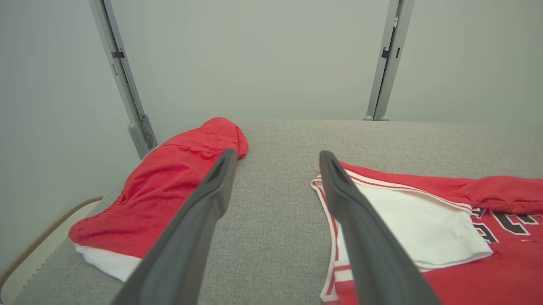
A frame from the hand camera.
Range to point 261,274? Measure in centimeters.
I'd estimate 20.3cm.
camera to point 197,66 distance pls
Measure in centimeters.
It's about 79.9cm away.
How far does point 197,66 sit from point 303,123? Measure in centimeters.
They're about 53.8cm apart.
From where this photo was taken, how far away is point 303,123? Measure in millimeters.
491mm or so.
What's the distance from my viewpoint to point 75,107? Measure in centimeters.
The camera is 56.4cm from point 75,107.
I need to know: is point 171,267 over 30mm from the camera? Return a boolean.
True
